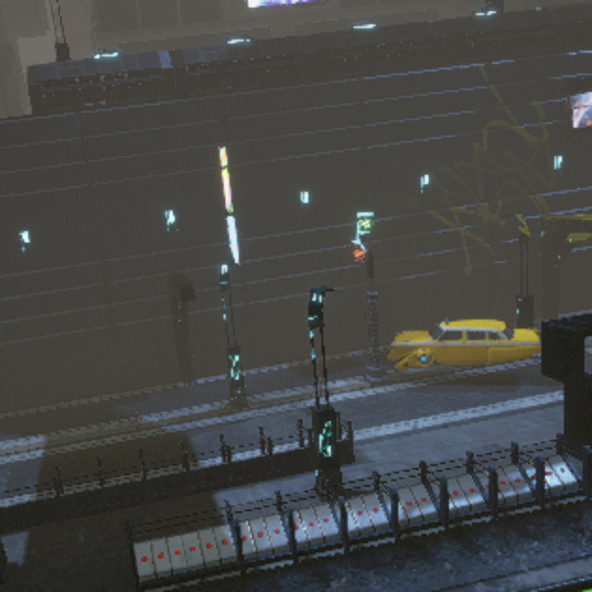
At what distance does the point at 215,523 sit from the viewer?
1480 centimetres

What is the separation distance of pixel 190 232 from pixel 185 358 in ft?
18.0

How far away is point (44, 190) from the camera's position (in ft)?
77.2

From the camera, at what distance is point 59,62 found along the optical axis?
24.1m

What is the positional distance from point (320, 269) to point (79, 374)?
38.9 feet

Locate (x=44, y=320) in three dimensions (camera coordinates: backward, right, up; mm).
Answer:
(-24120, -10815, -1044)

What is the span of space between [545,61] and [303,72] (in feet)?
36.2

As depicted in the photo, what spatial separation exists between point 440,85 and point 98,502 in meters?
22.8

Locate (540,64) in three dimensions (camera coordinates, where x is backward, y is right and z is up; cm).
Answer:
(-3008, 1031, 1005)

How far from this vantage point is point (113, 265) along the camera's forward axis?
24.8 meters

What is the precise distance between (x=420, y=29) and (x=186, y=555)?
980 inches

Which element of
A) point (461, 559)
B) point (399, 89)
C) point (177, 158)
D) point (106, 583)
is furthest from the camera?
point (399, 89)

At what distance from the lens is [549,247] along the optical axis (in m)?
31.1

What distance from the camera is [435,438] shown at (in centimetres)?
1912

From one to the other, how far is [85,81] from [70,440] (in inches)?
571

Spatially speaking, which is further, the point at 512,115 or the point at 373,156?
the point at 512,115

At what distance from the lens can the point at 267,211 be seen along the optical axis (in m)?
27.0

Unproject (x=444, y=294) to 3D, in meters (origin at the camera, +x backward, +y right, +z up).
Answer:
(-30.52, 6.66, -0.06)

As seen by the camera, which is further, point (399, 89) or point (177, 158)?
point (399, 89)

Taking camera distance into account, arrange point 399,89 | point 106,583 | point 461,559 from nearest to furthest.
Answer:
point 106,583 < point 461,559 < point 399,89

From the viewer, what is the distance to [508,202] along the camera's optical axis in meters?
30.6

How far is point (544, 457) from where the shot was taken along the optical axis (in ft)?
52.4
